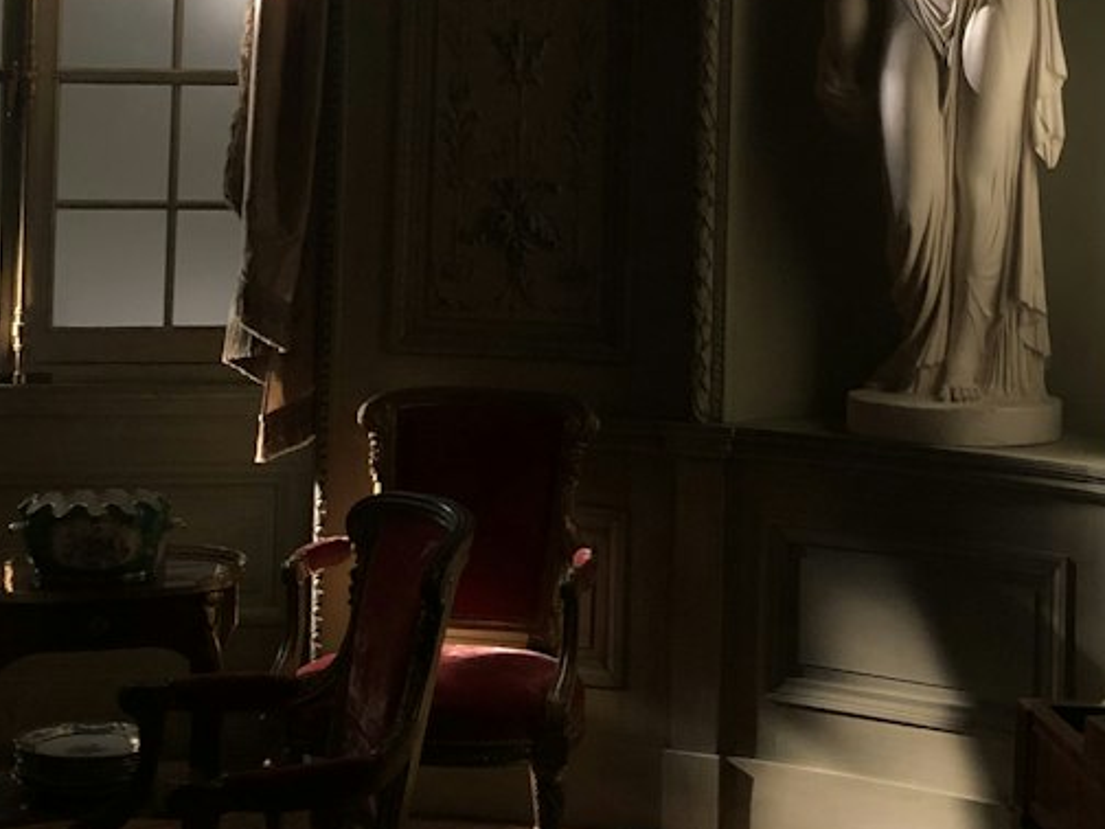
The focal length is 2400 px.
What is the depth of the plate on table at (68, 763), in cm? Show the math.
Edge pixels: (13, 771), (137, 756)
Real size ≈ 19.5 cm
Apparent size = sqrt((137 - 13)^2 + (771 - 756)^2) = 125 px
Distance from the camera = focal length * real size / apparent size = 2400 * 19.5 / 125 = 374.4 cm
